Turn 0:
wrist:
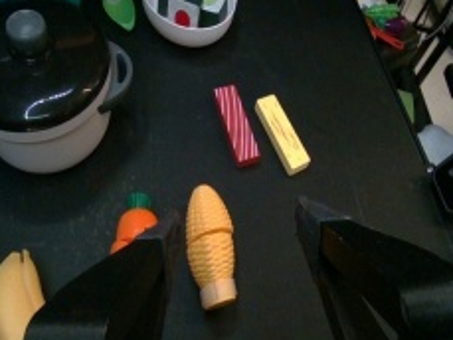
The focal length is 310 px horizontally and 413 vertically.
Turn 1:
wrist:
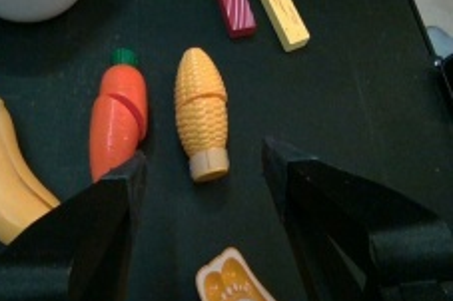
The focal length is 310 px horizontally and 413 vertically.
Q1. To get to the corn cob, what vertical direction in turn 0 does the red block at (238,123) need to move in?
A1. down

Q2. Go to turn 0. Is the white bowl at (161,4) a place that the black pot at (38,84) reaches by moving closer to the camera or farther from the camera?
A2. farther

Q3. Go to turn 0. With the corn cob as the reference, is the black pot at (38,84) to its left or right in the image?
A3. left

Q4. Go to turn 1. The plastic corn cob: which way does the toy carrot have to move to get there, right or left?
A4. right

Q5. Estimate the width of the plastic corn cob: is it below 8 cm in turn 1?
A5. yes

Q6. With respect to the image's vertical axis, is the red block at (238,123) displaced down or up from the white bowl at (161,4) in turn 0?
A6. down

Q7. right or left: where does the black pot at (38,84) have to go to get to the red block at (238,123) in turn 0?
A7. right

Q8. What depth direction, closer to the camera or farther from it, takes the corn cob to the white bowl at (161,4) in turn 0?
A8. farther

